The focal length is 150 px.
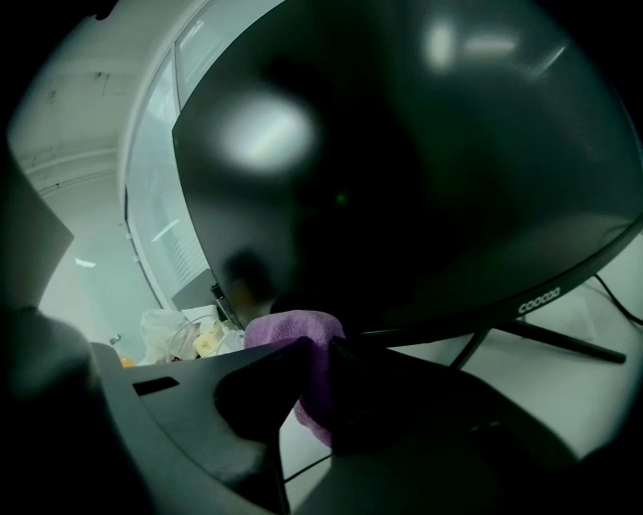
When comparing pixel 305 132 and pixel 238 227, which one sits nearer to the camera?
pixel 305 132

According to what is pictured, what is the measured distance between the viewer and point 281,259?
0.118 m

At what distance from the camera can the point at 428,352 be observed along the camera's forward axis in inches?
6.55

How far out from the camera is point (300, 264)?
11.3cm

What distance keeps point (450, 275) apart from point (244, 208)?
15.7cm

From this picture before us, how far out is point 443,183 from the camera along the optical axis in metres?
0.061

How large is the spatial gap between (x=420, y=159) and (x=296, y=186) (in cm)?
7.4

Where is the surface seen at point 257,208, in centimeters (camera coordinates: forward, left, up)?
(11.1, 5.0, 4.2)

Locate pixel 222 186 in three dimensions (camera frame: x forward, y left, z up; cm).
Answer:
(11.9, 9.2, 7.0)

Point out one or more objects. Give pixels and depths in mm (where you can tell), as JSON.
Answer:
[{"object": "monitor", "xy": [402, 180], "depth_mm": 69}, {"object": "cloth", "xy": [301, 332]}]

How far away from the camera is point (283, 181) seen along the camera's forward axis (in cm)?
9.5

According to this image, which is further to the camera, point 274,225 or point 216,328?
point 216,328

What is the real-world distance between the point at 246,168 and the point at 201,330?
22.55 inches

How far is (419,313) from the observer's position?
89 mm

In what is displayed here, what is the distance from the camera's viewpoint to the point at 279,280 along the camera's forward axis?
0.417 feet

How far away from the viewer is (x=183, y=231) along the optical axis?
455mm

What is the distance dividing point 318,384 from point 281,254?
10.5 cm

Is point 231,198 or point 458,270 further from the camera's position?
point 231,198
